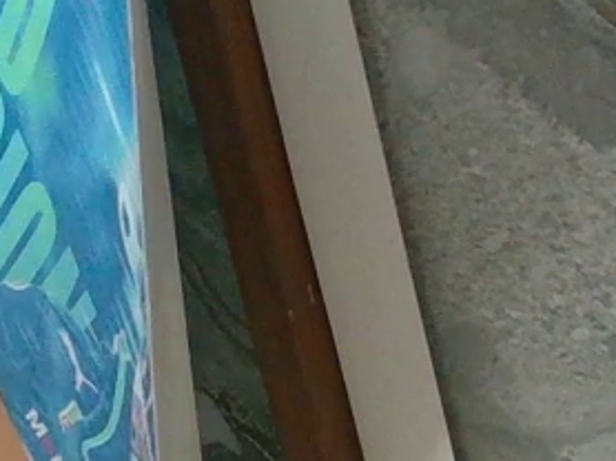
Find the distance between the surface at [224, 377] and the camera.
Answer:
Approx. 23.0 centimeters.
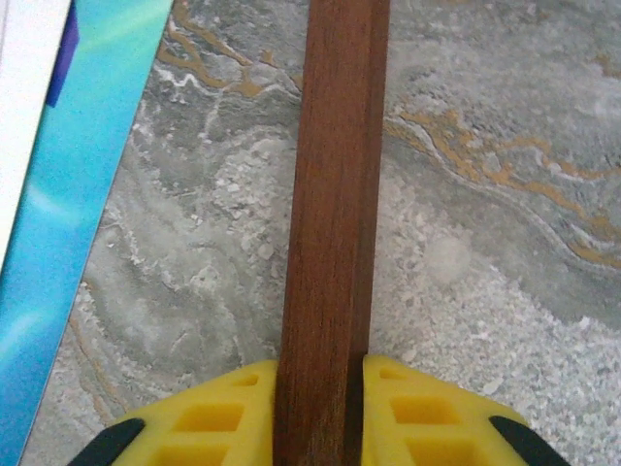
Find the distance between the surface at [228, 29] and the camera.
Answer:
Approx. 10.4 centimeters.
